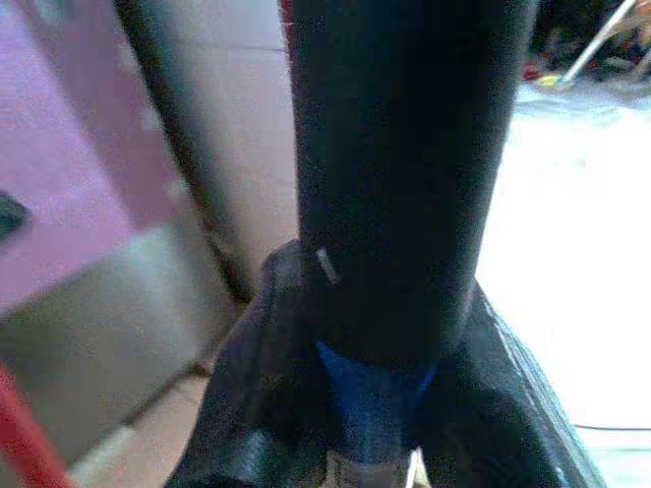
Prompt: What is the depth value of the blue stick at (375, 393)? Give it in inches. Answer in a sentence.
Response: The camera's distance to the blue stick at (375, 393) comes out to 2.5in.

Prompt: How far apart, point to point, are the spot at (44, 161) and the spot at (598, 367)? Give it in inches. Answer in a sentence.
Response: The estimated distance from the spot at (598, 367) to the spot at (44, 161) is 45.1in.

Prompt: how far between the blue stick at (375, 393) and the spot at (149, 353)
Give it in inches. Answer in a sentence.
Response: Measured in 3D, the distance from the blue stick at (375, 393) to the spot at (149, 353) is 36.1in.

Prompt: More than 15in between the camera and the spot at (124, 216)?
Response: yes

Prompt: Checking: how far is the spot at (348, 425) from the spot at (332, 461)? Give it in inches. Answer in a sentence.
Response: From the spot at (348, 425) to the spot at (332, 461) it is 0.5in.

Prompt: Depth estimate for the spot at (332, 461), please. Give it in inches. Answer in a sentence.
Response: The spot at (332, 461) lies at roughly 3.0in from the camera.

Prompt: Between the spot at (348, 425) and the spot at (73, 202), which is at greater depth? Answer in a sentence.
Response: Between the spot at (348, 425) and the spot at (73, 202), the greater distance from the camera belongs to the spot at (73, 202).

